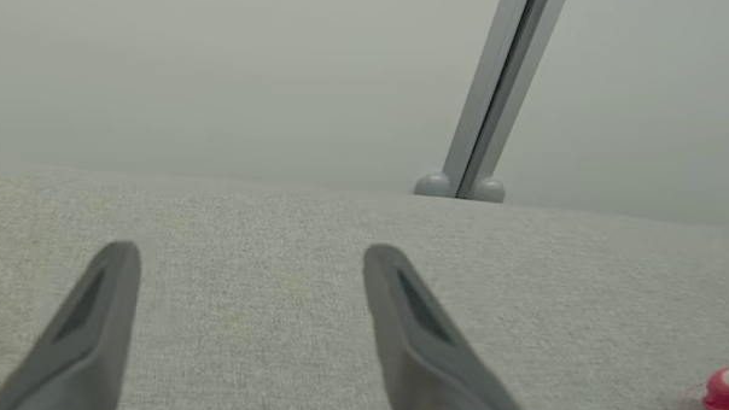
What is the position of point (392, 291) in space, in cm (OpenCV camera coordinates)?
(0.4, 1.3, 9.1)

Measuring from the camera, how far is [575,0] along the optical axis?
66.5cm

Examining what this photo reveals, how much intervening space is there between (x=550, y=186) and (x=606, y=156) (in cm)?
7.2

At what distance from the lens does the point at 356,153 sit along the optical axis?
0.717m

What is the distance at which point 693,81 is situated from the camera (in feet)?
2.412

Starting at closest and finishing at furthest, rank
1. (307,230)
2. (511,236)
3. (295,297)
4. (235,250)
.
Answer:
(295,297) < (235,250) < (307,230) < (511,236)

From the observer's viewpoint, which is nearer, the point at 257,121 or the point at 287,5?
the point at 287,5

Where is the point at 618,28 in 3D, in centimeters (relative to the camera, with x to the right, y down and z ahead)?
(27.0, -19.1, 68.9)

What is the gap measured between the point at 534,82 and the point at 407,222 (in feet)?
1.280

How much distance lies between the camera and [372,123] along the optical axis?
700mm

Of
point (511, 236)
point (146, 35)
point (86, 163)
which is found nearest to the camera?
point (511, 236)

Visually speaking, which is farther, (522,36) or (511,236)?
(522,36)

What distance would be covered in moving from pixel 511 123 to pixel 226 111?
1.098ft

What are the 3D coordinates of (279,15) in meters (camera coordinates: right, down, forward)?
(-0.089, -0.199, 0.617)

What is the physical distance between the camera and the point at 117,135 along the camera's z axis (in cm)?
65.7

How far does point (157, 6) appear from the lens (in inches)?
23.24

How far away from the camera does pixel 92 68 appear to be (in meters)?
0.612

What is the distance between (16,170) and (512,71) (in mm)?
540

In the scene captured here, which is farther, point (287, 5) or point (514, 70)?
point (514, 70)

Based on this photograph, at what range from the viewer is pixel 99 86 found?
62.4 cm

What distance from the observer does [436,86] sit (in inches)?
27.13

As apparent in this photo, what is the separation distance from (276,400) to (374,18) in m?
0.491

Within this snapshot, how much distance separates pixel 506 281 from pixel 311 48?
0.389 meters
